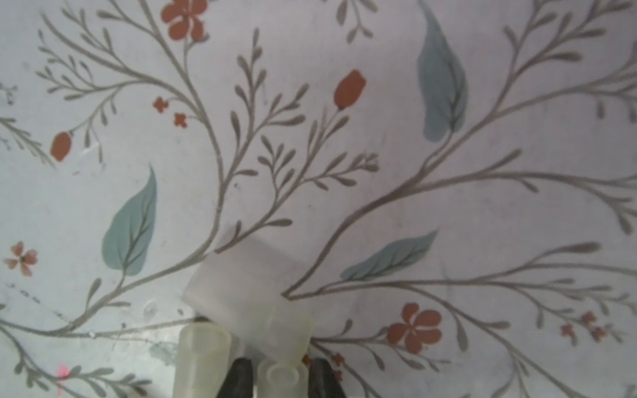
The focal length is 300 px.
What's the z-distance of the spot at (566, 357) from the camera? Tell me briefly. 0.101 metres, roughly.
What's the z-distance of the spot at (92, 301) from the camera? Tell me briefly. 0.090 metres, roughly.
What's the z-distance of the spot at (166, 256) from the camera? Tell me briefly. 0.089 metres, roughly.
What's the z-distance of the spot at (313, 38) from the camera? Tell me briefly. 0.083 metres, roughly.
